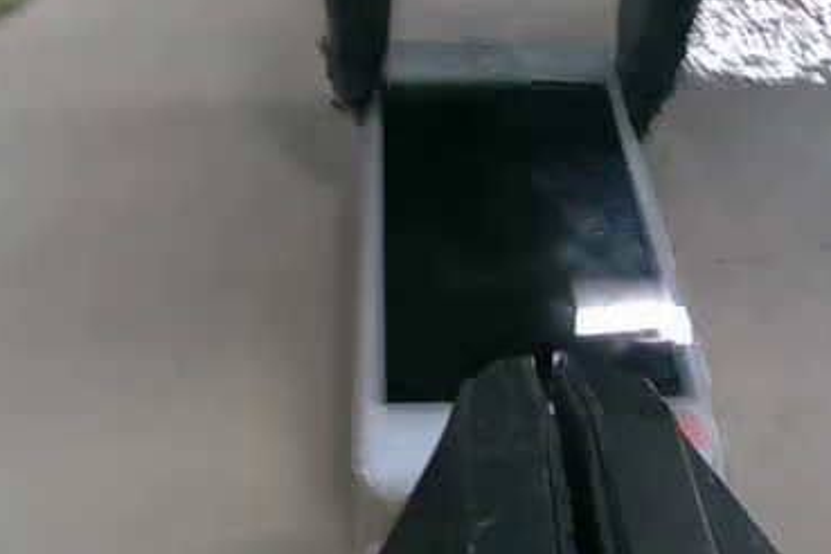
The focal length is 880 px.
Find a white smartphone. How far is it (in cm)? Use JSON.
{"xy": [516, 239], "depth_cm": 16.4}
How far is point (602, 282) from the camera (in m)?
0.158
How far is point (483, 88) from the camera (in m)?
0.191
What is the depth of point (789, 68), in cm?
23.8
